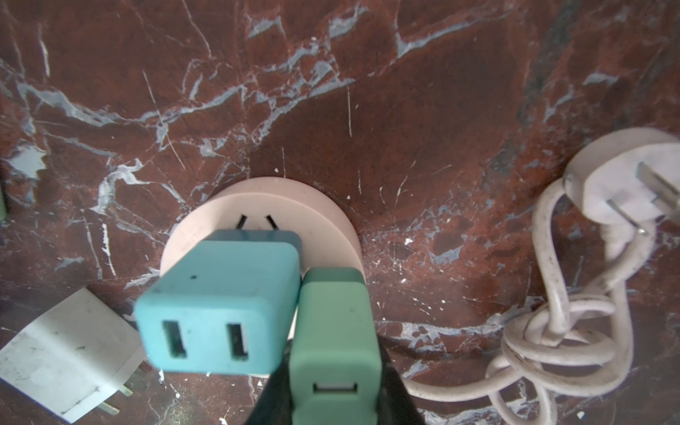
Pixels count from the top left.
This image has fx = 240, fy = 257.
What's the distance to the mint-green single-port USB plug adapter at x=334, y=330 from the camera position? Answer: 73 millimeters.
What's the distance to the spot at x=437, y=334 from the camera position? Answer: 159 millimeters.
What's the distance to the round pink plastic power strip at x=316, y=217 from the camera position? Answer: 99 millimeters.
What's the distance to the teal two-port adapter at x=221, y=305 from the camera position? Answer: 63 millimeters.
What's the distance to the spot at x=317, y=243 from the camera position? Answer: 102 millimeters.
